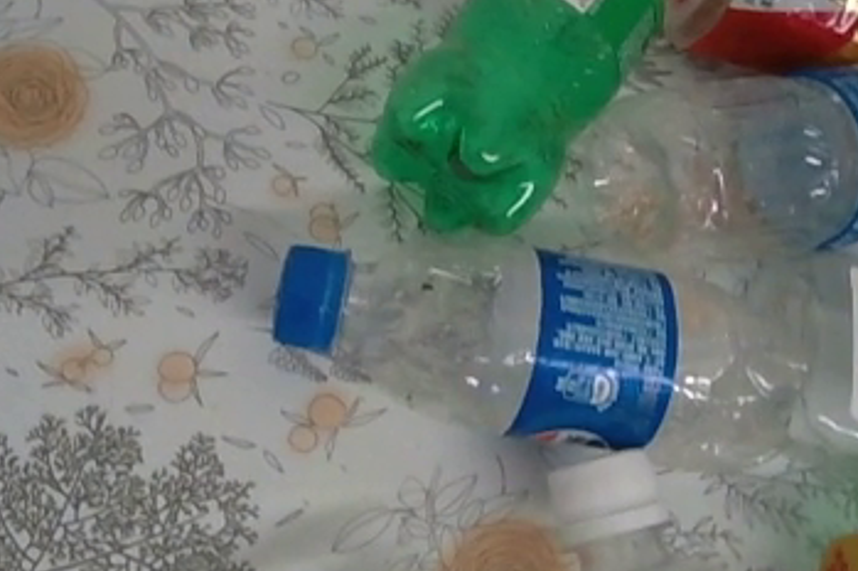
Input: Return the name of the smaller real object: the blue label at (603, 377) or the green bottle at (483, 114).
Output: blue label
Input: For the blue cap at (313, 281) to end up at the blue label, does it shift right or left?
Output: right
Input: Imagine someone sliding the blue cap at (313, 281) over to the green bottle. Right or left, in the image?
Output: right
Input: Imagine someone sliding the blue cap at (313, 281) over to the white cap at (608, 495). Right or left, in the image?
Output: right
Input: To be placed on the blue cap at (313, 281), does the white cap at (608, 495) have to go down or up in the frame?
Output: up
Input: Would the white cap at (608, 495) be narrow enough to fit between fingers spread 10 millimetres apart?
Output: no
